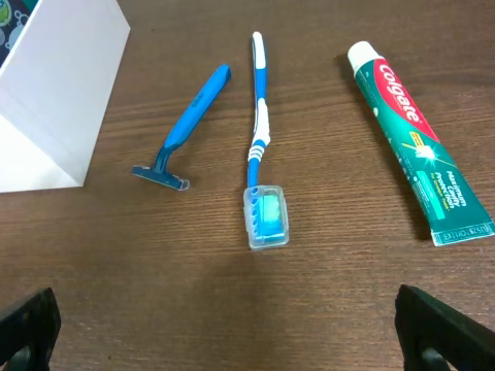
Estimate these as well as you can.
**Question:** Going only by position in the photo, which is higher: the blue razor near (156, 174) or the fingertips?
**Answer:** The blue razor near (156, 174).

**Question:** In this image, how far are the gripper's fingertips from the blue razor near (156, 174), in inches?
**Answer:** 5.8 inches.

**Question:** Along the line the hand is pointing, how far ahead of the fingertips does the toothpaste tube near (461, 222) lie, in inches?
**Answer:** 2.9 inches.

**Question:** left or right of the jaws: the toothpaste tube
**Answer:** Right.

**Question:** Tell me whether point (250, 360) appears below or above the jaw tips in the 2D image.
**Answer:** Below.

